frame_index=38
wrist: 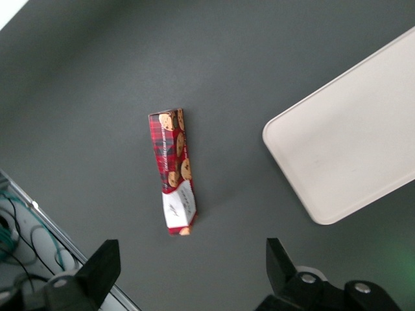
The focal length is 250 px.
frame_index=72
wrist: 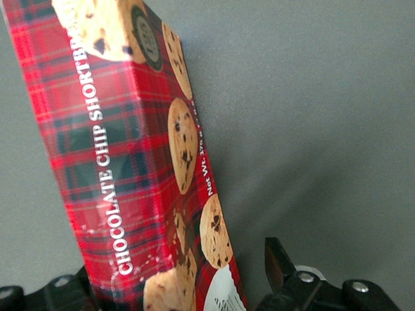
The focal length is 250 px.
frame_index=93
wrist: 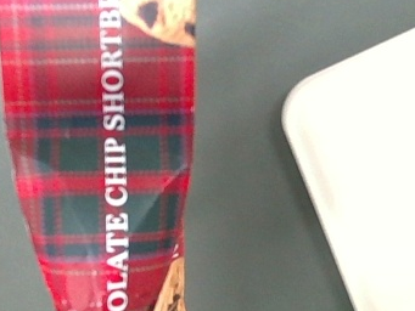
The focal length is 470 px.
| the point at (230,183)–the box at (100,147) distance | 30 centimeters |
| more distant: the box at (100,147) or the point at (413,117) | the point at (413,117) |
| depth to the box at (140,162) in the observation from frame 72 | 8 centimeters |
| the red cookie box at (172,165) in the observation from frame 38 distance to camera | 45 centimeters |
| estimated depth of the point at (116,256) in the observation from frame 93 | 10 centimeters |
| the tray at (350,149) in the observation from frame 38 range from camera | 51 centimeters |
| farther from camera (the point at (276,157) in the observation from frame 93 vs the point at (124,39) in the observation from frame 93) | the point at (276,157) in the observation from frame 93 |
